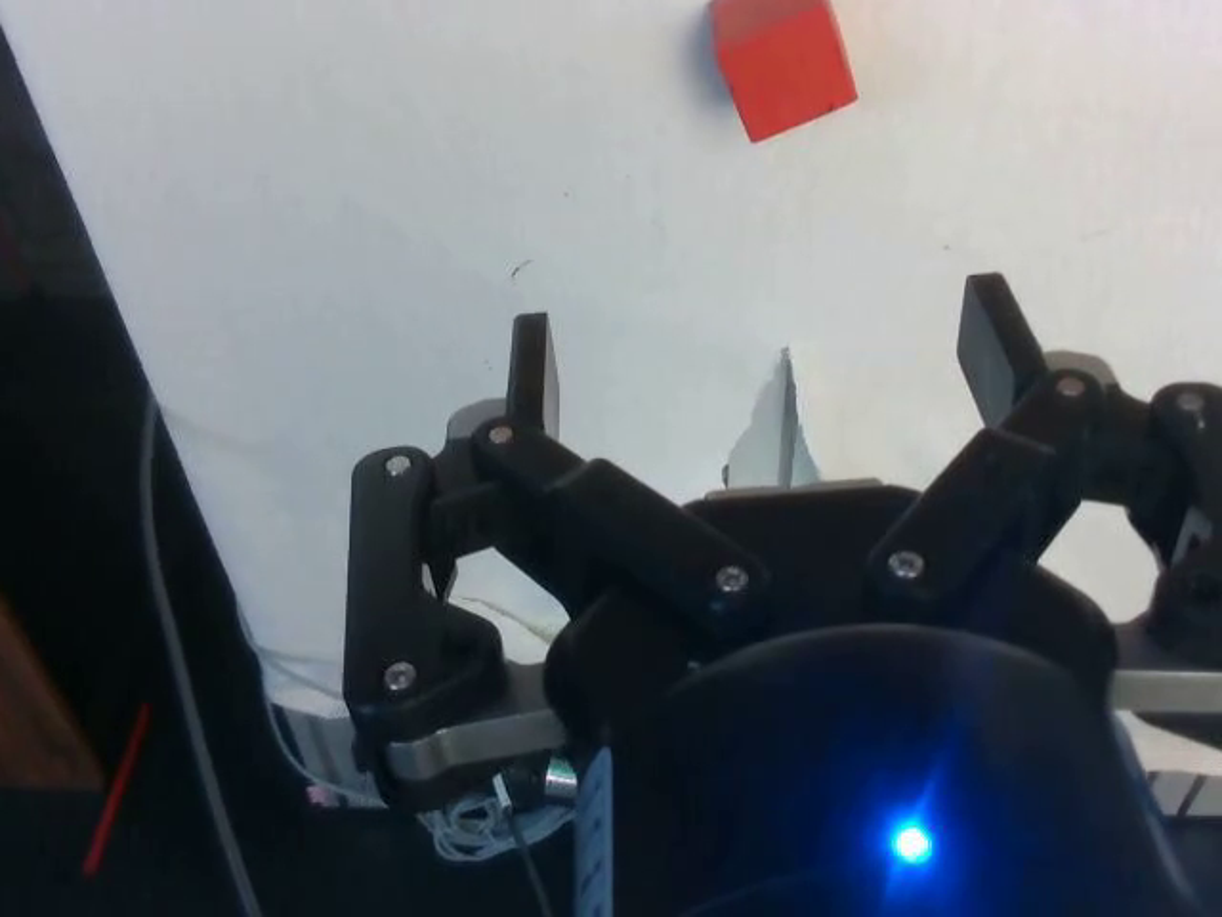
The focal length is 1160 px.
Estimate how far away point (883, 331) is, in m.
0.65
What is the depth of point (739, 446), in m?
0.71
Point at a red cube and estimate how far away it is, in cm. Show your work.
Pixel: (781, 63)
Edges: (720, 75), (843, 40)
Span in pixels = √((843 - 720)² + (75 - 40)²) = 128 px
Real span ≈ 5.2 cm
Depth = focal length · real span / span in pixels = 1160 · 5.2 / 128 = 47.1 cm
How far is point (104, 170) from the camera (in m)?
0.60
